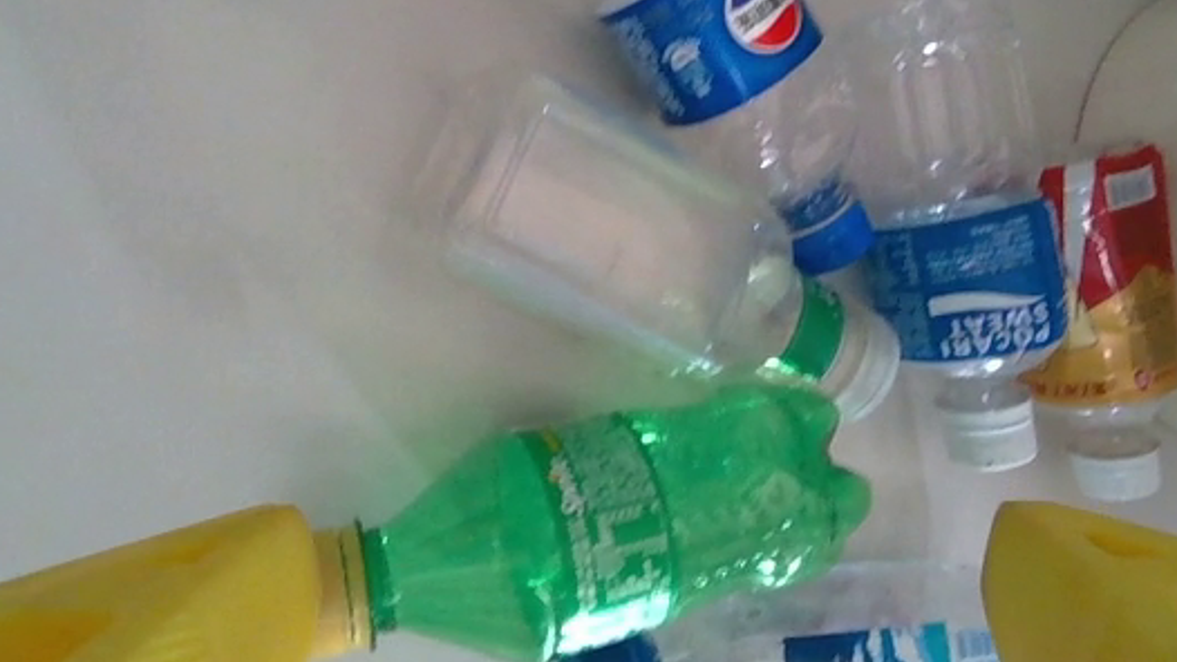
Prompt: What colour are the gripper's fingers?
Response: The gripper's fingers are yellow.

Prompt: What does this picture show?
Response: Several plastic drink bottles lie on a pale surface, with yellow gripper fingers reaching in at the bottom of the view.

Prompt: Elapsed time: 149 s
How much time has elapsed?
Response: 149 seconds have elapsed.

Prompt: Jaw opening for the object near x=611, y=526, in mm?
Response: 56

